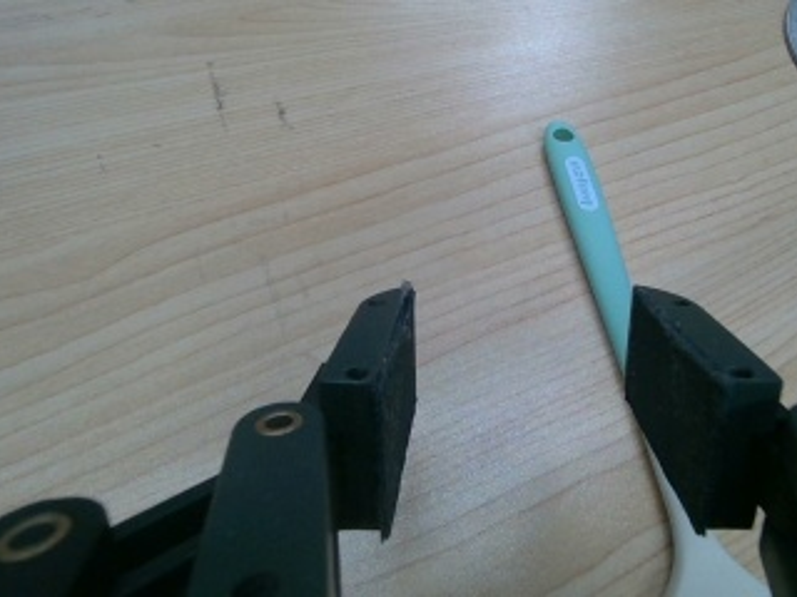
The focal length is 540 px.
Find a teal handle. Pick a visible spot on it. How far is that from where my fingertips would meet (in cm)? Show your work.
Where the fingertips would meet: pixel (512, 334), depth: about 11.4 cm
Teal handle: pixel (569, 165), depth: about 18.9 cm
Ahead = object depth - fingertip depth = 18.9 - 11.4 = 7.5 cm
Right of the fingertips: about 2.6 cm
Down from the fingertips: about -5.4 cm
Distance = sqrt(ahead^2 + right^2 + down^2) = sqrt(7.5^2 + 2.6^2 + (-5.4)^2) = 9.6 cm
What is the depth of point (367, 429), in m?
0.073
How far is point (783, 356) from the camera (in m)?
0.164
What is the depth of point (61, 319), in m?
0.158
